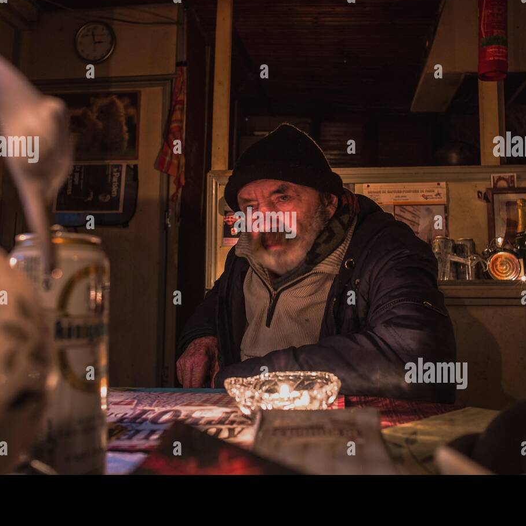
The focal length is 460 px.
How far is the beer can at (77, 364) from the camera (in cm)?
40.3
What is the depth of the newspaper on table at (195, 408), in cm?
66.5
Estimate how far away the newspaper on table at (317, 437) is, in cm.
46.6
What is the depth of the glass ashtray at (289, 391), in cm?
67.5
